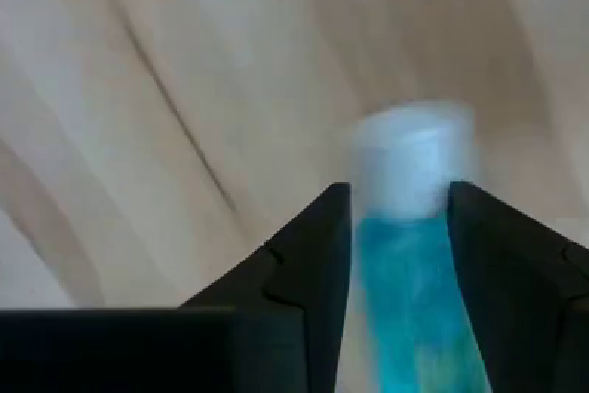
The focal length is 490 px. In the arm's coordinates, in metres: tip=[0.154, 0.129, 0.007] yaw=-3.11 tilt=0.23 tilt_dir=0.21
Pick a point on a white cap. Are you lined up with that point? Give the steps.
White cap: pixel (414, 141)
Going straight down, the gripper lands at: (410, 208)
Error right in the picture ~ -0.002 m
Error up in the picture ~ 0.012 m
Picture right, in the arm's axes = (cos(yaw), sin(yaw)) = (cos(-3.11), sin(-3.11)) = (-1.000, -0.032)
Picture up, in the arm's axes = (-sin(yaw), cos(yaw)) = (0.032, -1.000)
Move = error right * picture right + error up * picture up = -0.002 * (-1.000, -0.032) + 0.012 * (0.032, -1.000) = (0.002, -0.012) m
New position = tip + move = (0.154, 0.129) + (0.002, -0.012) = (0.156, 0.117) m
Distance to move = sqrt(0.002**2 + (-0.012)**2) = 0.012 m
Lined up (within 0.02 m)? 0.012 < 0.02, so yes
